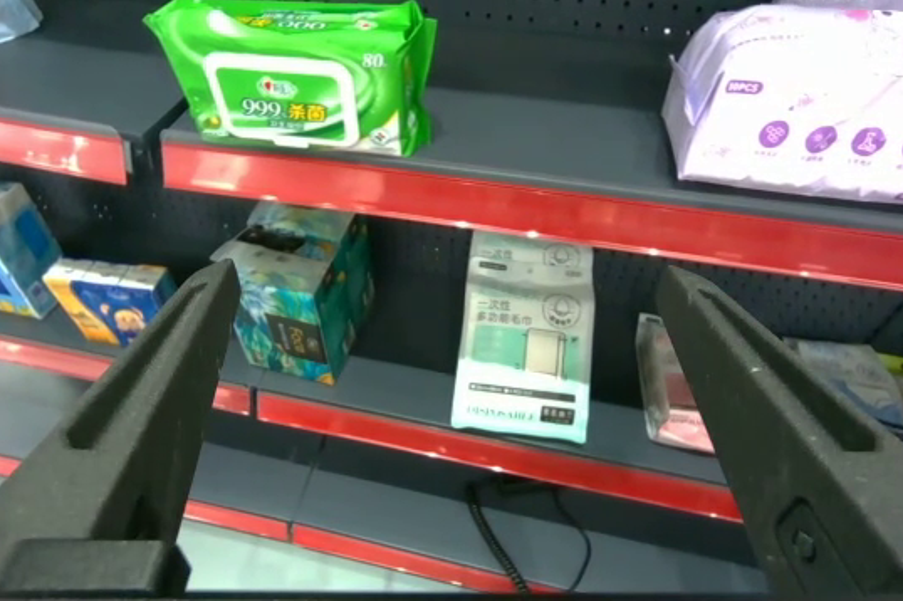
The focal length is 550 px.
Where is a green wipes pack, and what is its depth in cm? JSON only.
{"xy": [294, 73], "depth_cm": 39.1}
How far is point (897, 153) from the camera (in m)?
0.377
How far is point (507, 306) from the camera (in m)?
0.723
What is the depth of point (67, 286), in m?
0.683
